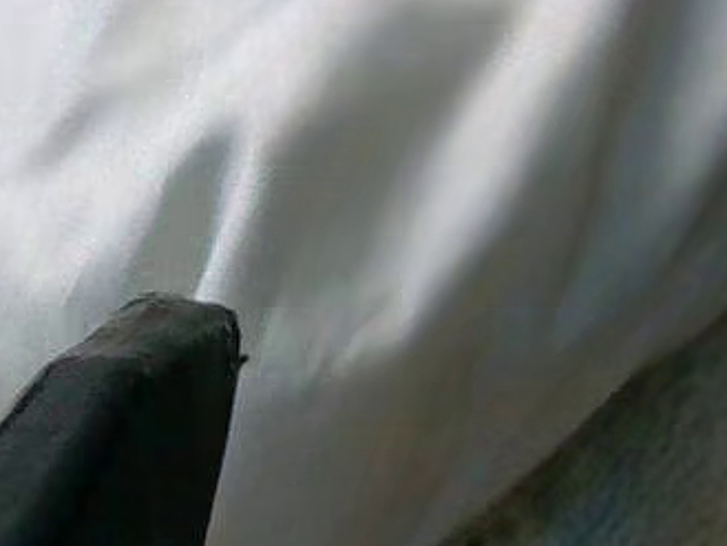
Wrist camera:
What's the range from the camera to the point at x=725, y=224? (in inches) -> The depth of the point at x=725, y=224 is 9.0in.
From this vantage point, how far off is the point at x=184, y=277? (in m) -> Measured from the camera, the point at x=184, y=277 is 0.166m away.
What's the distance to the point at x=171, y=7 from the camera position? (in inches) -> From the lens, the point at x=171, y=7 is about 8.4in away.
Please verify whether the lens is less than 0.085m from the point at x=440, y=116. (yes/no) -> No
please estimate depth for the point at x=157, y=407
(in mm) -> The point at x=157, y=407 sits 79mm from the camera.
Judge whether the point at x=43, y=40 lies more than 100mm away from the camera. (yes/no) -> Yes
